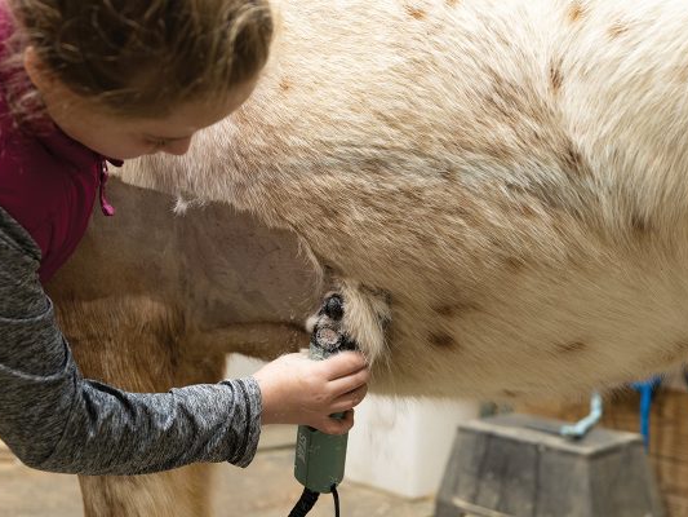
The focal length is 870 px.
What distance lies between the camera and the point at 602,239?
93 centimetres

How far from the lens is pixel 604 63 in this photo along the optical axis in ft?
2.92

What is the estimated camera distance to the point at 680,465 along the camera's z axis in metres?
2.18

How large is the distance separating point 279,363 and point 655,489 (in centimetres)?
144

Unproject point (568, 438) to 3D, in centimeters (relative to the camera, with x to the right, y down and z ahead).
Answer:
(50, 40, 195)

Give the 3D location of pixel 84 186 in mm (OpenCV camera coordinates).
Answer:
(-236, -65, 795)

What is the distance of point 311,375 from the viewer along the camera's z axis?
90cm

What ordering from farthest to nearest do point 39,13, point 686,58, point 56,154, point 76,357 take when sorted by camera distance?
1. point 76,357
2. point 686,58
3. point 56,154
4. point 39,13

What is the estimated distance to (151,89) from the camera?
0.63m

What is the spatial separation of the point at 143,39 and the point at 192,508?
2.40ft

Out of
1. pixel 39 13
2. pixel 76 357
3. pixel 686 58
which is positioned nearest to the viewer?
pixel 39 13

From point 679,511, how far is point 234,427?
1.70m

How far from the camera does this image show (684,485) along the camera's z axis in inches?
85.1

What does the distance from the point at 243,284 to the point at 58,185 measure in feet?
1.15

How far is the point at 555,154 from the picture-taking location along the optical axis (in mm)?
919

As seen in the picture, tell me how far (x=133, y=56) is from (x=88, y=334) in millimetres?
542

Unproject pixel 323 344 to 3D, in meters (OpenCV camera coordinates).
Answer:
(-0.02, 0.10, 0.97)

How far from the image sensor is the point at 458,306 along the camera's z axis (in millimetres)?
984

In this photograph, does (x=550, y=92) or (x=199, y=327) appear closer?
(x=550, y=92)

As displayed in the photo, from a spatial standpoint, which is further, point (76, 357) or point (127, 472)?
point (76, 357)

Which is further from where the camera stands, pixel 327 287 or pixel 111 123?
pixel 327 287

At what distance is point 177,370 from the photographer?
1106 mm

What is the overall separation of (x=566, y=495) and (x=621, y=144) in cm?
115
